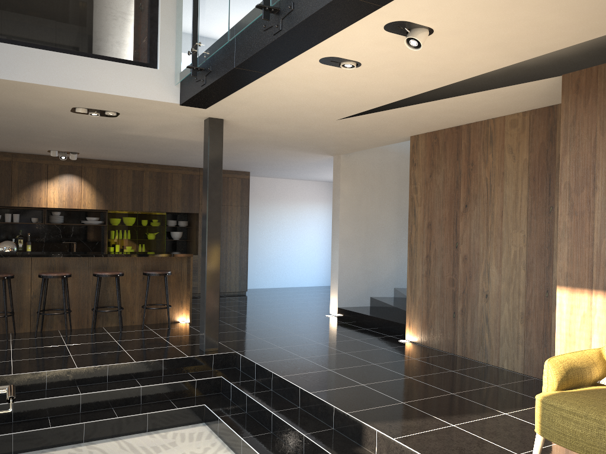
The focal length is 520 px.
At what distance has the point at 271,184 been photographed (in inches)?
504

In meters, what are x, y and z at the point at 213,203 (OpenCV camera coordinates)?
(-1.03, -0.35, 6.04)

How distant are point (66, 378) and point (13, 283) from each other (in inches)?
91.3

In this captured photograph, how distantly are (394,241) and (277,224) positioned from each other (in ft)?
14.8

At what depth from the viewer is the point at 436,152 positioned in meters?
6.48

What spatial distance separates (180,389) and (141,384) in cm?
41

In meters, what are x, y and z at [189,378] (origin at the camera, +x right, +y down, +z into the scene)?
(-1.21, 1.53, 5.59)

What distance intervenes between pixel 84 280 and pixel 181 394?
2697mm

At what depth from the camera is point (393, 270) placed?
29.5 ft

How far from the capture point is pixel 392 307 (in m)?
7.95

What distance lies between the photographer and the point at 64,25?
25.3 meters

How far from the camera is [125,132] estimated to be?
7062mm

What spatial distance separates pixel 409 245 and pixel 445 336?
127cm

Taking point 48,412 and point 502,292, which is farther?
point 502,292

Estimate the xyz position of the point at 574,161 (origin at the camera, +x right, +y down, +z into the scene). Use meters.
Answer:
(2.09, -0.56, 4.04)

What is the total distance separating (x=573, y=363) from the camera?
321 centimetres

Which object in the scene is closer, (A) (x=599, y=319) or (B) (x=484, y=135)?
(A) (x=599, y=319)

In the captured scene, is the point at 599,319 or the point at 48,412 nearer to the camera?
the point at 599,319

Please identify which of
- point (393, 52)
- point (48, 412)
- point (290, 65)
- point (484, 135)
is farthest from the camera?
point (484, 135)

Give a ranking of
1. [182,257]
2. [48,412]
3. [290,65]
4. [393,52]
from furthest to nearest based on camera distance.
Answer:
1. [182,257]
2. [48,412]
3. [290,65]
4. [393,52]

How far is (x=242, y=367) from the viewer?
5.88 metres

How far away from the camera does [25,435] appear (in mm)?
4509

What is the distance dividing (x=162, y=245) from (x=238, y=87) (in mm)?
6978
